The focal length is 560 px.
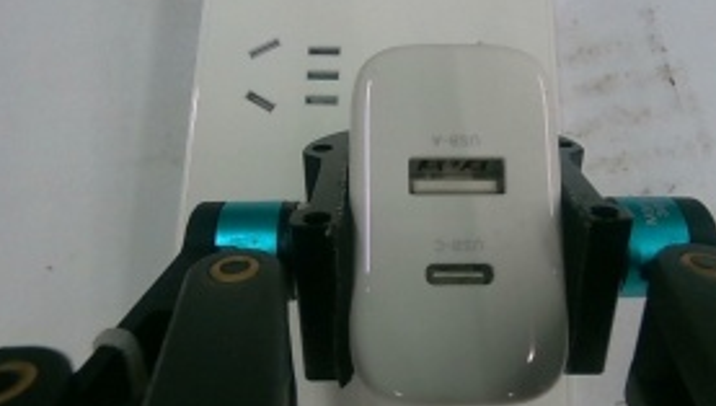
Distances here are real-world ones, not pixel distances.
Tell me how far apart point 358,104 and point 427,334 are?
0.129 ft

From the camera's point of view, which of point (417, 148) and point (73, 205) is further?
point (73, 205)

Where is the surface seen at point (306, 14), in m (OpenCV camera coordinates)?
(-0.012, -0.046, 0.139)

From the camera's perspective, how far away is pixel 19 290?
0.155 metres

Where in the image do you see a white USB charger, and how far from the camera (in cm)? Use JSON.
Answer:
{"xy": [453, 223], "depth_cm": 8.7}

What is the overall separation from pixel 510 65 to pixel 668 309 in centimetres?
4.6

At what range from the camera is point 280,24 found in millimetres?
138

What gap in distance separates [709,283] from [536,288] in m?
0.024

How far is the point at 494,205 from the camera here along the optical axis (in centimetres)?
8.7

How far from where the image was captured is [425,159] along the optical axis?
90 millimetres

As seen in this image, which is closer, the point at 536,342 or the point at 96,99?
the point at 536,342

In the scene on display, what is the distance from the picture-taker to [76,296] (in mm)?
154

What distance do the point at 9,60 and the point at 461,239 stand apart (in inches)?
6.12

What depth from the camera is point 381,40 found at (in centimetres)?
13.6

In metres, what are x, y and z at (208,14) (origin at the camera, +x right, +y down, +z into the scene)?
(-0.036, -0.046, 0.140)

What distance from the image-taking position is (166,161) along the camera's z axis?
16.3 cm

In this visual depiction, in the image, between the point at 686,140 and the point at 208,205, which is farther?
the point at 686,140

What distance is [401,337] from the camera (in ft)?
0.278
